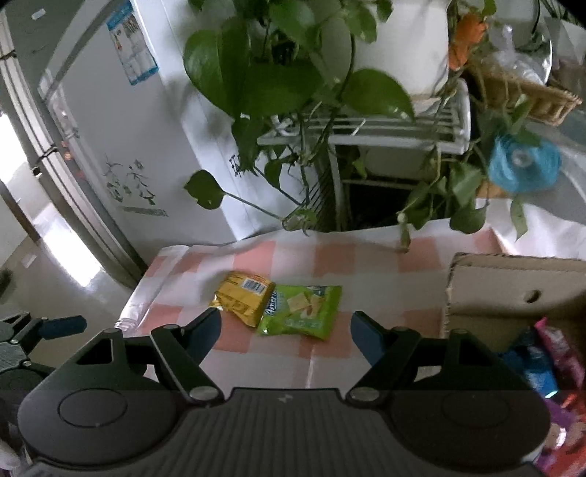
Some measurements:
**Question:** how far away is the surface at x=272, y=382 from the camera in this shot
A rough figure will do.
**Answer:** 244 mm

**Question:** What is the true 3D distance from the yellow packet located at x=243, y=293 to the open brown cardboard box located at x=513, y=289? A rough figure will do.
**Answer:** 290 mm

**Question:** Distance between the surface at x=239, y=236 and the surface at x=398, y=157 please
A rough figure will do.
**Answer:** 344 mm

**Question:** Camera-wise, the yellow packet located at x=243, y=293 or the open brown cardboard box located at x=513, y=289, which is closer?
**Answer:** the open brown cardboard box

**Question:** Which sits in front relative to the camera, the surface at x=239, y=236 or the surface at x=512, y=280?
**Answer:** the surface at x=512, y=280

**Question:** Checking: how far is the surface at x=267, y=197 from my camera right now? A rough figure will do.
**Answer:** 448 mm

